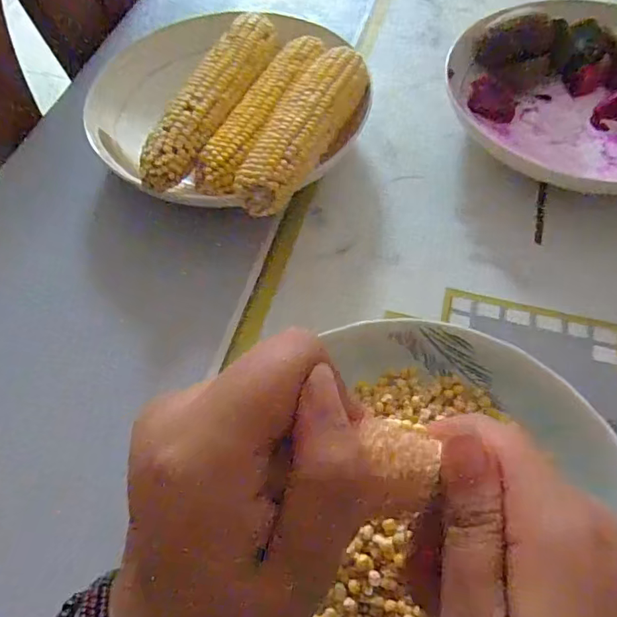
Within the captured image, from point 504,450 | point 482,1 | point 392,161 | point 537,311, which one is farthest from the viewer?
point 482,1

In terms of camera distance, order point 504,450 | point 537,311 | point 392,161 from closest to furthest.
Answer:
point 504,450 < point 537,311 < point 392,161

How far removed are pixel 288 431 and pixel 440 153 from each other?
0.317 meters

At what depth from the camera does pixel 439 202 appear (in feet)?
1.217

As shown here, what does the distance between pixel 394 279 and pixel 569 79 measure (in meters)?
0.232

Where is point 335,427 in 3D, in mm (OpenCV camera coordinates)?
(8, 34, 146)

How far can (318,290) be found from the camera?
1.114 feet

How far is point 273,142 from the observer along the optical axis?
0.982ft

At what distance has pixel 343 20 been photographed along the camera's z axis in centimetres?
49.8

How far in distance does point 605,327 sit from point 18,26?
0.510 meters

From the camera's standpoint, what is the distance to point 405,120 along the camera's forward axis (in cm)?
42.0

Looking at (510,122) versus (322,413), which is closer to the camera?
(322,413)

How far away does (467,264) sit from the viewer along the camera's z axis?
0.340 meters

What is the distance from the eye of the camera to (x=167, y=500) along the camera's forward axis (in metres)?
0.141

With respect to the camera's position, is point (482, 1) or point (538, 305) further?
point (482, 1)

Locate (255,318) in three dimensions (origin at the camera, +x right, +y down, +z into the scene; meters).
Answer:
(-0.033, 0.006, 0.328)

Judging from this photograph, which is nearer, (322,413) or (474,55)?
(322,413)

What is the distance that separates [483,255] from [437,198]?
58 mm

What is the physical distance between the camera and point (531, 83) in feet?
1.354

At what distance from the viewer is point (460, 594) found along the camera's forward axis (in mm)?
151

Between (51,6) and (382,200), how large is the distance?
0.368 metres

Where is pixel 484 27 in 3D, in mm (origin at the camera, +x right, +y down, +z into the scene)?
(137, -219, 402)

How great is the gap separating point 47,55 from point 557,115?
448mm
